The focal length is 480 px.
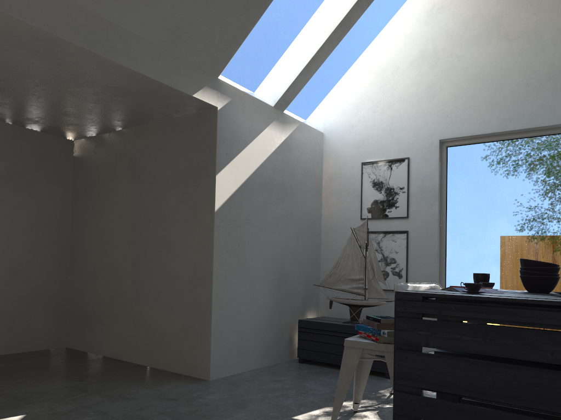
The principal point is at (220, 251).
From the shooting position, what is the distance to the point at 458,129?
432 cm

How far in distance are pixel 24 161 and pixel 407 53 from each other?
3820 millimetres

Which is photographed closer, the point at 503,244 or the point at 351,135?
the point at 503,244

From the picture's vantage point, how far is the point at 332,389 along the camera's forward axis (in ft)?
11.7

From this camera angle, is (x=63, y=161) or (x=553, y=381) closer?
(x=553, y=381)

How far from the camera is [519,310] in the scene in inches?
77.8

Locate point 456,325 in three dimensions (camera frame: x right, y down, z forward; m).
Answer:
(1.04, 0.33, 2.12)

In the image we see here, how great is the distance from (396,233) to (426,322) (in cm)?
258

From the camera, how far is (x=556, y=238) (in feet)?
12.8

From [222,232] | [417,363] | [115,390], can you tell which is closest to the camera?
[417,363]

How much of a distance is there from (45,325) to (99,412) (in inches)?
85.0

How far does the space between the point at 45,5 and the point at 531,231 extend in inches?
157

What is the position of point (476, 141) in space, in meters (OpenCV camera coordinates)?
(2.28, -0.98, 4.27)

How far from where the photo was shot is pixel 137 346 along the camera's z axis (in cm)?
421

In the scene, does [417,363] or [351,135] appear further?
[351,135]

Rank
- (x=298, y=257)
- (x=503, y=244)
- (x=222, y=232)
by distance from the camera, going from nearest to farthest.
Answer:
(x=222, y=232) < (x=503, y=244) < (x=298, y=257)

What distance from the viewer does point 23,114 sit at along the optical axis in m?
4.12

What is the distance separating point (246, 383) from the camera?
3.65m

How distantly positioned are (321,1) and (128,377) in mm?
11227

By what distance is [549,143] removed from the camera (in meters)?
3.96

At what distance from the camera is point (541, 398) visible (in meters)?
1.92

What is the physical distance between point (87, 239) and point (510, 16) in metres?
4.30

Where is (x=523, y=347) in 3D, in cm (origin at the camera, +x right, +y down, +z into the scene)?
(123, 40, 196)
